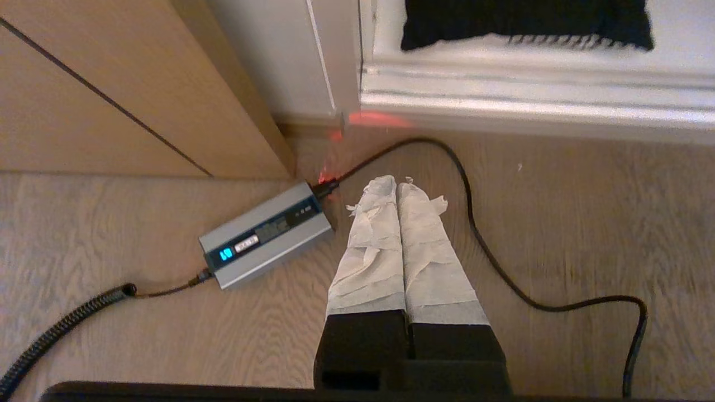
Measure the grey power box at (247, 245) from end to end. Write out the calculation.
Real span ≈ 22.5 cm
Opposite edges: (208, 267), (320, 207)
Span in pixels = sqrt((320 - 208)^2 + (267 - 207)^2) = 127 px
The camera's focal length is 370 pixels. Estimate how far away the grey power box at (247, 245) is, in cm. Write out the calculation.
Distance from the camera = focal length * real span / span in pixels = 370 * 22.5 / 127 = 65.6 cm
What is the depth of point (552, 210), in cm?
70.9
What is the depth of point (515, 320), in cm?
65.9
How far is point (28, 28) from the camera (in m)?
0.324
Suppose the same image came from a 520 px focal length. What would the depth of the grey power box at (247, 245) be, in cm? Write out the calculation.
Distance from the camera = focal length * real span / span in pixels = 520 * 22.5 / 127 = 92.1 cm
